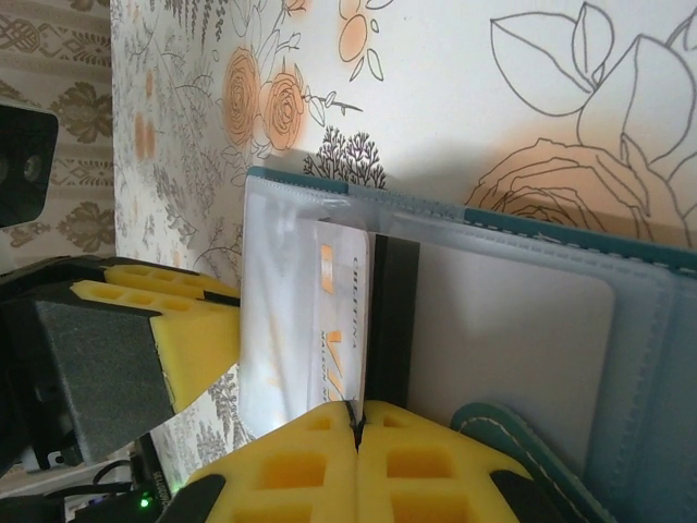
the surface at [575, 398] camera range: 65 millimetres.
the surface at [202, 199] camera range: 229 millimetres.
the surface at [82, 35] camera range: 466 millimetres.
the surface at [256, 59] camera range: 163 millimetres.
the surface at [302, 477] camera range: 71 millimetres.
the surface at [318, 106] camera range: 131 millimetres.
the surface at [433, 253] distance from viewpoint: 85 millimetres.
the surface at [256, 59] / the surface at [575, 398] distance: 156 millimetres.
